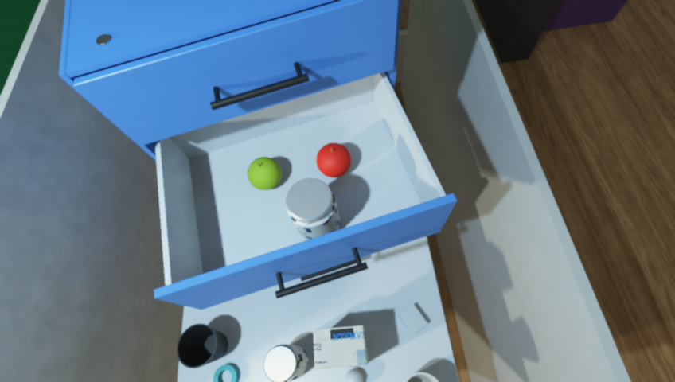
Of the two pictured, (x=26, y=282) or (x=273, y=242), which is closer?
(x=273, y=242)

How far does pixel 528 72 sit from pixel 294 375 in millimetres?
1978

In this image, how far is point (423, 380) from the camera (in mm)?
735

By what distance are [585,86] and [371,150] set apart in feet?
5.903

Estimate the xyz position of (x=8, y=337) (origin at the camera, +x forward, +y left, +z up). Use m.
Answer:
(0.629, 0.608, -0.270)

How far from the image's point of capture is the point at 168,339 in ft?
3.681

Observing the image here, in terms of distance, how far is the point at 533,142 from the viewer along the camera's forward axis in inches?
67.74

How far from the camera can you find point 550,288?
0.659m

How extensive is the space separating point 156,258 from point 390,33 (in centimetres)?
102.2

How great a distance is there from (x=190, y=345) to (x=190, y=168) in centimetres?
40.6

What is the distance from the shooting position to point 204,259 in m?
0.595

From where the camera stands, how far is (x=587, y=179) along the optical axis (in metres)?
1.610

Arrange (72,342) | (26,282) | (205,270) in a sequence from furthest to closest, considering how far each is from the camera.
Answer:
(72,342)
(26,282)
(205,270)

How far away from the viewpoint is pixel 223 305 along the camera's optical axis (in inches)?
33.61

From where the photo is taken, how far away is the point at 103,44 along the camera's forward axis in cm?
42.2

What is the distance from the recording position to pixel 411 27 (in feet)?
4.886

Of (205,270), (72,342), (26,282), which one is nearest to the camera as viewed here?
(205,270)

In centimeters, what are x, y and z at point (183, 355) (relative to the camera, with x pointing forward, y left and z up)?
(73.5, 33.2, -35.5)

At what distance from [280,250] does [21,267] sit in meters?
0.594

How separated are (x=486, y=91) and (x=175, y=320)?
120.5cm

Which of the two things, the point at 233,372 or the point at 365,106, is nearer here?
the point at 365,106

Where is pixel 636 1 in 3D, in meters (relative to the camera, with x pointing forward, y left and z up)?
(2.057, -1.806, 1.142)
